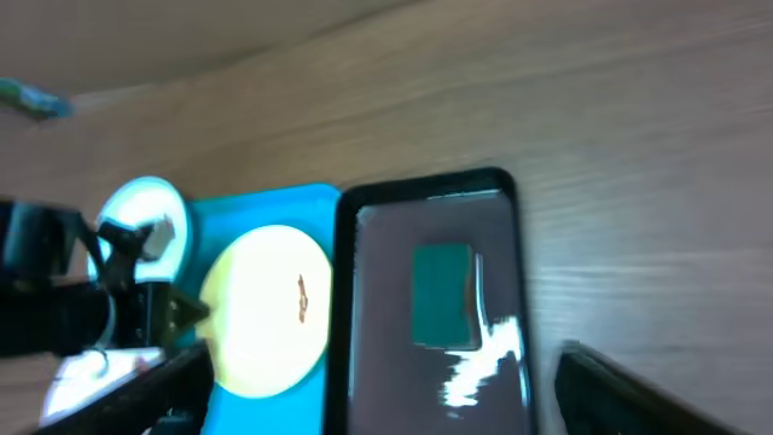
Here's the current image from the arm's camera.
<question>Tell me if the green sponge at x=443, y=308 would slide into a 7.7 cm opening without touching the sides. Yes or no?</question>
<answer>Yes.</answer>
<question>How long is the green sponge at x=443, y=308 please, in centimetres? Leave out the unit.</question>
<answer>9.3</answer>
<question>Of the two, the green sponge at x=443, y=308 and the large turquoise-blue rectangular plastic tray, which is closest to the camera?</question>
<answer>green sponge</answer>
